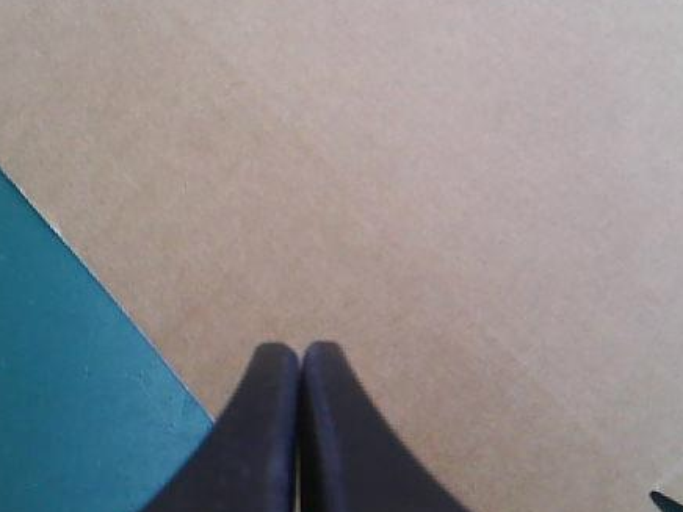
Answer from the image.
Operator: Which is nearer to us in this shot, pixel (365, 464) or pixel (564, 409)? Return JSON.
Robot: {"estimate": "pixel (365, 464)"}
Operator: I need the actual distance from pixel (462, 232) to pixel (564, 409), not the on-screen one. [cm] Return JSON.
Robot: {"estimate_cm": 6.7}
Operator: More than 50 centimeters between the camera and pixel (462, 232)? Return JSON.
Robot: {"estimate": false}
Operator: Measure how much further back pixel (414, 256) is relative to pixel (422, 503). [cm] Return JSON.
Robot: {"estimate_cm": 20.1}
Operator: How far into the scene is pixel (104, 376), counting from the camera in cm? Return JSON.
Robot: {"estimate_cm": 28.9}
